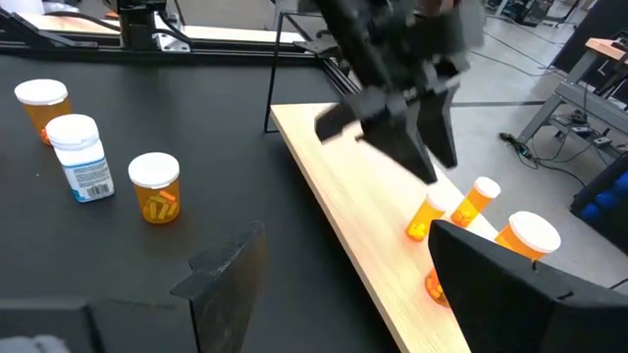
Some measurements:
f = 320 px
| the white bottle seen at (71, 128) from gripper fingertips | 0.316 m |
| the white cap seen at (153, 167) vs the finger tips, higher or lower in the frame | higher |
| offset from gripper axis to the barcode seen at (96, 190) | left: 0.245 m; down: 0.075 m |
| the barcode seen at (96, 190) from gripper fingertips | 0.334 m |
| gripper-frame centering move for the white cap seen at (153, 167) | left: 0.170 m; down: 0.044 m |
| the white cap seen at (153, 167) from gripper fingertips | 0.266 m |
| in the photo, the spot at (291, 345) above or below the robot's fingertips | below |
